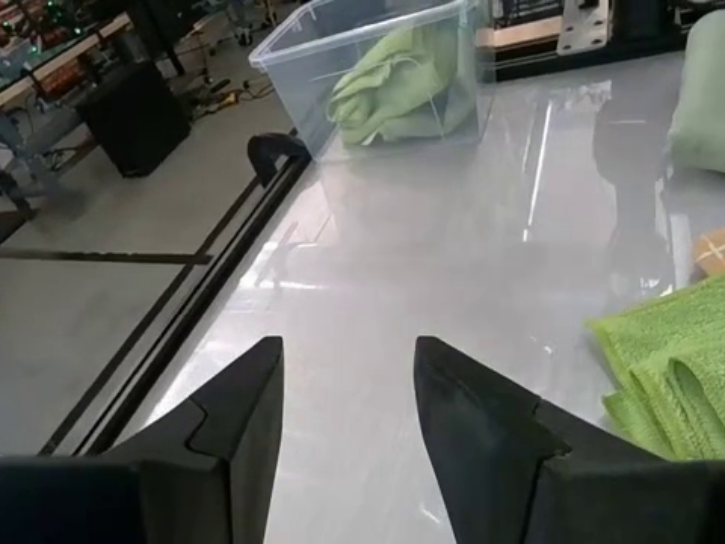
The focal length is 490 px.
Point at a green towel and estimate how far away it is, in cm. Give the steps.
Location: (402, 97)
Edges: (331, 92), (472, 74)
Size in pixels = √((472 - 331)² + (92 - 74)²) = 142 px
Real size ≈ 15.2 cm
Depth = focal length × real size / size in pixels = 490 × 15.2 / 142 = 52.5 cm
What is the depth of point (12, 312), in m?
2.638
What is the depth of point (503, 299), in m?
0.364
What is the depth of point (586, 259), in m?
0.362
